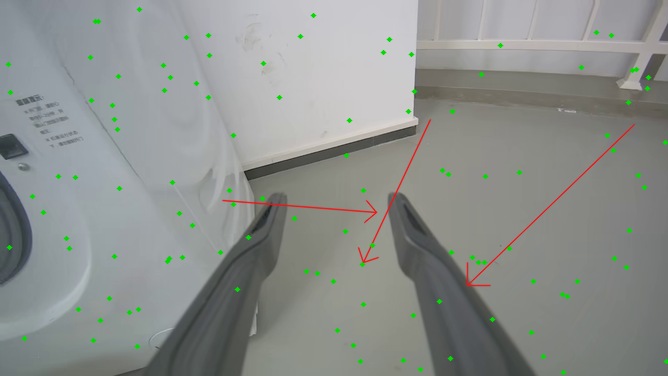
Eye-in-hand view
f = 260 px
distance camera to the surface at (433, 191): 0.79 m
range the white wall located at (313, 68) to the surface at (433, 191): 0.54 m
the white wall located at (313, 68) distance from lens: 0.82 m
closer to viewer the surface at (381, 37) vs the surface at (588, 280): The surface at (588, 280)
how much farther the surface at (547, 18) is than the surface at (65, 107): 0.89 m
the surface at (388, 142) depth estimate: 1.04 m
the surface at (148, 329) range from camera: 0.41 m
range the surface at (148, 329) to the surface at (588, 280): 0.84 m
